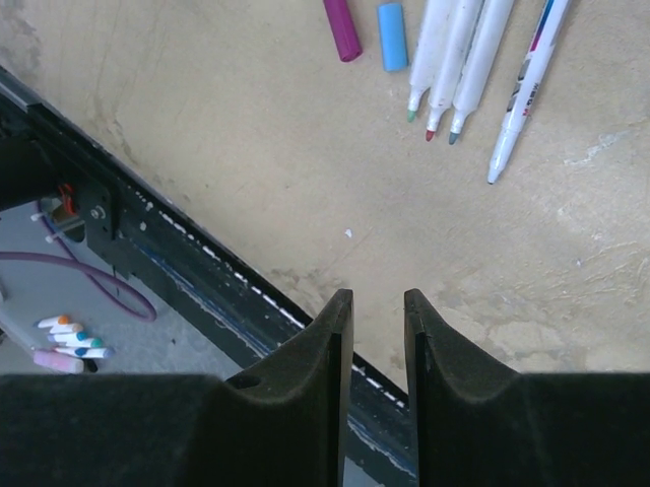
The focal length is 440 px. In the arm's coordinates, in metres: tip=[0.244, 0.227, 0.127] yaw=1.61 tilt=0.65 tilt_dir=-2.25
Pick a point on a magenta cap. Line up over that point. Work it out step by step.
Magenta cap: pixel (343, 41)
Going straight down, the gripper lands at: (484, 192)
Offset right in the picture ≈ -0.077 m
Offset up in the picture ≈ 0.074 m
Picture right, in the arm's axes = (cos(yaw), sin(yaw)) = (cos(1.61), sin(1.61)) = (-0.039, 0.999)
Picture up, in the arm's axes = (-sin(yaw), cos(yaw)) = (-0.999, -0.039)
Move = offset right * picture right + offset up * picture up = -0.077 * (-0.039, 0.999) + 0.074 * (-0.999, -0.039) = (-0.071, -0.080) m
Target = tip + move = (0.244, 0.227) + (-0.071, -0.080) = (0.173, 0.147) m
Length of the move = sqrt((-0.071)^2 + (-0.080)^2) = 0.107 m
Lined up before moving (within 0.02 m)? 0.107 >= 0.02, so no
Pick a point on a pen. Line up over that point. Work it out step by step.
Pen: pixel (537, 58)
Going straight down, the gripper lands at: (484, 192)
Offset right in the picture ≈ 0.020 m
Offset up in the picture ≈ 0.069 m
Picture right, in the arm's axes = (cos(yaw), sin(yaw)) = (cos(1.61), sin(1.61)) = (-0.039, 0.999)
Picture up, in the arm's axes = (-sin(yaw), cos(yaw)) = (-0.999, -0.039)
Move = offset right * picture right + offset up * picture up = 0.020 * (-0.039, 0.999) + 0.069 * (-0.999, -0.039) = (-0.070, 0.017) m
Target = tip + move = (0.244, 0.227) + (-0.070, 0.017) = (0.174, 0.244) m
Length of the move = sqrt((-0.070)^2 + 0.017^2) = 0.072 m
Lined up before moving (within 0.02 m)? 0.072 >= 0.02, so no
